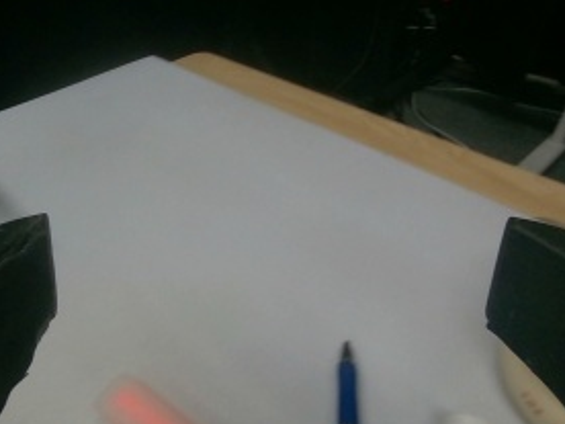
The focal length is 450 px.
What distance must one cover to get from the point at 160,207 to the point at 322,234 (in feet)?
0.465

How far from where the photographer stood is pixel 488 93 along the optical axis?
1.963m

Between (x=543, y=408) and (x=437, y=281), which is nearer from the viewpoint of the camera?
(x=543, y=408)

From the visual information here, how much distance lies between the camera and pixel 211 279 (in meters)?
0.327

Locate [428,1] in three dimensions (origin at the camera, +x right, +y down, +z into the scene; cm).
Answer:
(58.9, -86.3, 189.1)

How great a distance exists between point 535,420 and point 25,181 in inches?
17.20

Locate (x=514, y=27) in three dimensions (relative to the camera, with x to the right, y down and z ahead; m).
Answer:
(0.776, -0.624, 1.601)

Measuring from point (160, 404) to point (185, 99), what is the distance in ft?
1.301

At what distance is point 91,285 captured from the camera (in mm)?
315

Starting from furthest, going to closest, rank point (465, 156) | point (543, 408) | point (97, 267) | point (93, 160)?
point (465, 156) > point (93, 160) > point (97, 267) > point (543, 408)

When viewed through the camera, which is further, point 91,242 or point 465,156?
point 465,156

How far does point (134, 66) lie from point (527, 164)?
4.349 ft

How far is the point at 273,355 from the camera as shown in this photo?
0.282m

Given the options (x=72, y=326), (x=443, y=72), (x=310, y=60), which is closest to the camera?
(x=72, y=326)

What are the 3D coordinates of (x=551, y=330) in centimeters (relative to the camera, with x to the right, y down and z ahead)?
(4.4, 2.0, 8.0)

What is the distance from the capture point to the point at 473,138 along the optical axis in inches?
66.51

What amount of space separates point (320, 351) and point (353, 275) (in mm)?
70

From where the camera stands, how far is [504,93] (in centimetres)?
176.3

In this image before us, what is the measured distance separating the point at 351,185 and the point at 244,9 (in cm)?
135.5

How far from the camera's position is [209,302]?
0.310m

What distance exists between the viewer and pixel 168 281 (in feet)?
1.057

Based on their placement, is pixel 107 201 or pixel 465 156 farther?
pixel 465 156

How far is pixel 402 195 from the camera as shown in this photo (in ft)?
1.345
